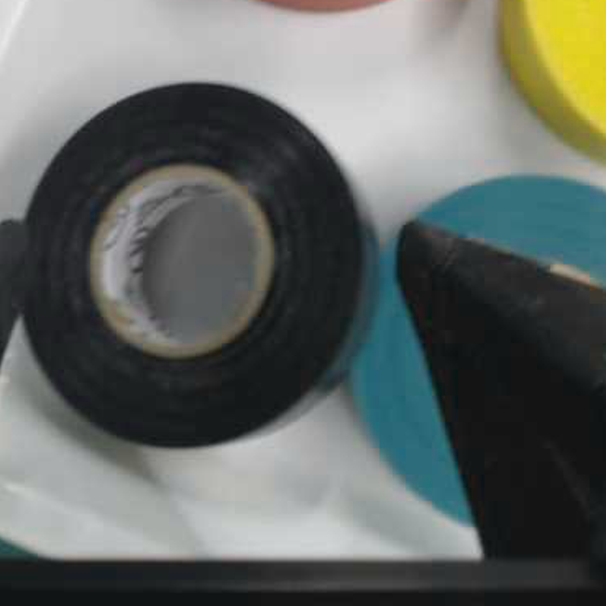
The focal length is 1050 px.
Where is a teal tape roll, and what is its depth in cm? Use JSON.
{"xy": [544, 219], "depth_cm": 20.2}
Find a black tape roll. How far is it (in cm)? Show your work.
Pixel: (222, 393)
Opposite edges: (35, 351), (345, 182)
Apparent size = √((345 − 35)² + (351 − 182)²) = 353 px
Actual size ≈ 6.5 cm
Distance from the camera = focal length × actual size ÷ apparent size = 1050 × 6.5 ÷ 353 = 19.3 cm
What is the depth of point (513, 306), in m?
0.12
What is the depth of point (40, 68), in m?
0.23
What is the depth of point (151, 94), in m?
0.20
